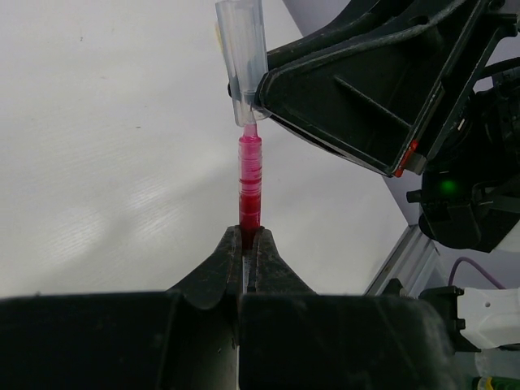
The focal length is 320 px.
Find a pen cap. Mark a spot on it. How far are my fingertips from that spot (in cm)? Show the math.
Where the fingertips would meet: at (249, 234), depth ~ 14.9 cm
Pen cap: at (240, 16), depth ~ 10.4 cm
Ahead = object depth - fingertip depth = 10.4 - 14.9 = -4.5 cm
Right of the fingertips ~ -0.1 cm
Down from the fingertips ~ -7.6 cm
Distance = sqrt(ahead**2 + right**2 + down**2) = sqrt((-4.5)**2 + (-0.1)**2 + (-7.6)**2) = 8.8 cm
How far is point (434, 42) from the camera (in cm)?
14.4
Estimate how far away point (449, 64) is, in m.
0.149
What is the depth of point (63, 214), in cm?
29.9
